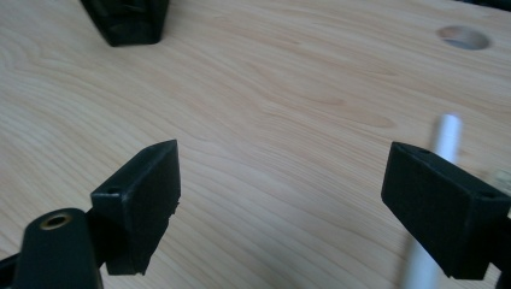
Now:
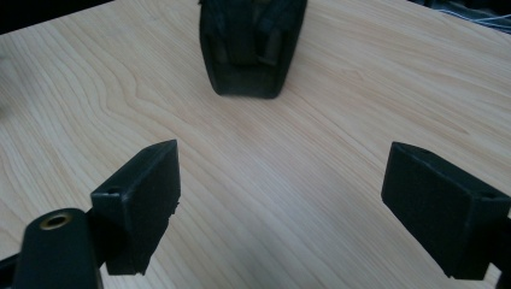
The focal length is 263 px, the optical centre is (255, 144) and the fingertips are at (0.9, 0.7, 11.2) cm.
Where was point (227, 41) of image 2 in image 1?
out of view
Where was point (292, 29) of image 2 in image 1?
out of view
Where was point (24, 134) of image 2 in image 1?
out of view
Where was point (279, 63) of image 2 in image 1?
[149, 10]
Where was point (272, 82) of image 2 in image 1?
[151, 28]
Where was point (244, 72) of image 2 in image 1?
[125, 23]
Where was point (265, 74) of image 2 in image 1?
[143, 22]
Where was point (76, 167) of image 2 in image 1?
out of view
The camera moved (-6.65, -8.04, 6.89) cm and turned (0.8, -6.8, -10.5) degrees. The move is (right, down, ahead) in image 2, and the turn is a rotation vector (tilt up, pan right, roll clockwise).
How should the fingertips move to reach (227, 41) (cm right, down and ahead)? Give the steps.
Match in image 1: out of view, so can't triangulate
Estimated depth ≈ 18.0 cm
Right of the camera = (x − centre x) × depth ÷ focal length = (227 − 255) × 18.0 ÷ 263 = -1.9 cm
Down from the camera = (y − centre y) × depth ÷ focal length = (41 − 144) × 18.0 ÷ 263 = -7.0 cm
Offset = (right, down, depth) − fingertips = (-1.9, -7.0, 18.0) − (0.9, 0.7, 11.2) = (-2.8, -7.7, 6.8) cm
Between the fingers? no
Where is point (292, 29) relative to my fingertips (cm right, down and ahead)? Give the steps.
Match in image 1: out of view, so can't triangulate
Estimated depth ≈ 18.3 cm
Right of the camera = (x − centre x) × depth ÷ focal length = (292 − 255) × 18.3 ÷ 263 = 2.6 cm
Down from the camera = (y − centre y) × depth ÷ focal length = (29 − 144) × 18.3 ÷ 263 = -8.0 cm
Offset = (right, down, depth) − fingertips = (2.6, -8.0, 18.3) − (0.9, 0.7, 11.2) = (1.7, -8.7, 7.1) cm
Between the fingers? no
